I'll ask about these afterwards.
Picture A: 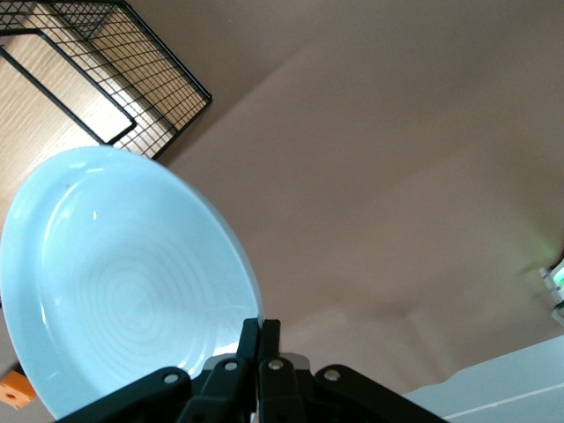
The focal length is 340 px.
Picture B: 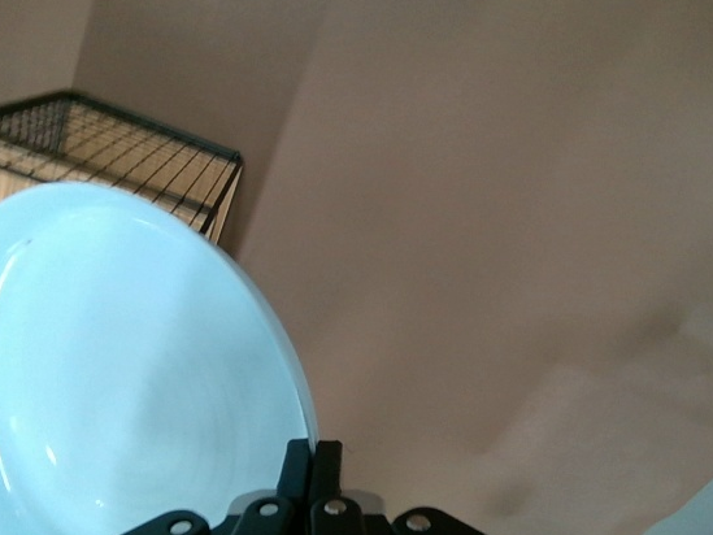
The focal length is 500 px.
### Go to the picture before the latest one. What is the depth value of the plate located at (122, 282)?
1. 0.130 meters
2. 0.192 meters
2.

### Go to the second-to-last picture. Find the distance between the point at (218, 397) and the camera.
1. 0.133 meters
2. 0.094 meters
2.

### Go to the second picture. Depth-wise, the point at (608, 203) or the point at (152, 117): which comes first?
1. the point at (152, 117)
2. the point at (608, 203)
1.

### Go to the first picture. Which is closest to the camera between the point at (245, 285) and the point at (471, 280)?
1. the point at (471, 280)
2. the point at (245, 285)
2.

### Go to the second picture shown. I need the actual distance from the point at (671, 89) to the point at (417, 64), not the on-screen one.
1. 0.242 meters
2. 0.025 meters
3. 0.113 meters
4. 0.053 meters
1.

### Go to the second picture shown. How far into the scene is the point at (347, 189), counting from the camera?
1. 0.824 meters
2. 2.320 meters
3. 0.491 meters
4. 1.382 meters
3.

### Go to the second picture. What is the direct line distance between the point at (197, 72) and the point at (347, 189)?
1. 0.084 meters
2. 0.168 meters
2.

